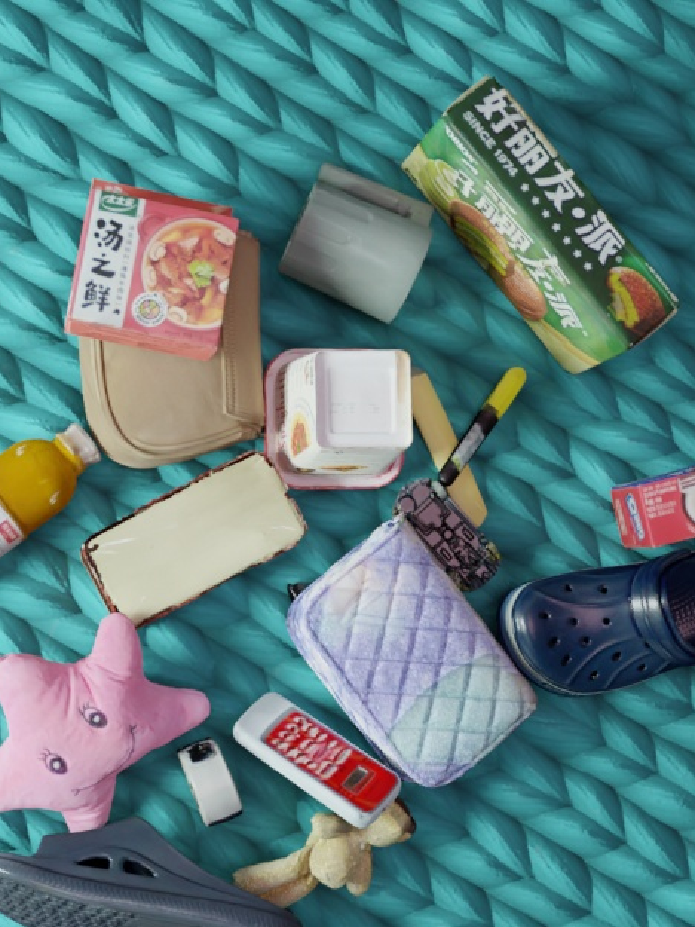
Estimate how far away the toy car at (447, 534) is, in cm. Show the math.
Edges: (406, 485), (488, 581)
True size parallel to the image plane: about 10.5 cm
Apparent size = sqrt((488 - 406)^2 + (581 - 485)^2) = 126 px
Focal length: about 1360 px
Depth = focal length * true size / apparent size = 1360 * 10.5 / 126 = 113.3 cm
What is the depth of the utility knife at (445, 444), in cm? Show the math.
Edges: (411, 372), (482, 525)
True size parallel to the image plane: about 14.2 cm
Apparent size = sqrt((482 - 411)^2 + (525 - 372)^2) = 169 px
Depth = focal length * true size / apparent size = 1360 * 14.2 / 169 = 114.3 cm
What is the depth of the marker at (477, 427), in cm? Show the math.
Edges: (522, 368), (439, 485)
True size parallel to the image plane: about 12.1 cm
Apparent size = sqrt((522 - 439)^2 + (485 - 368)^2) = 143 px
Depth = focal length * true size / apparent size = 1360 * 12.1 / 143 = 115.1 cm
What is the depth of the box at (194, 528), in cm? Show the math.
Edges: (96, 588), (287, 488)
True size parallel to the image plane: about 17.1 cm
Apparent size = sqrt((287 - 96)^2 + (588 - 488)^2) = 216 px
Depth = focal length * true size / apparent size = 1360 * 17.1 / 216 = 107.7 cm
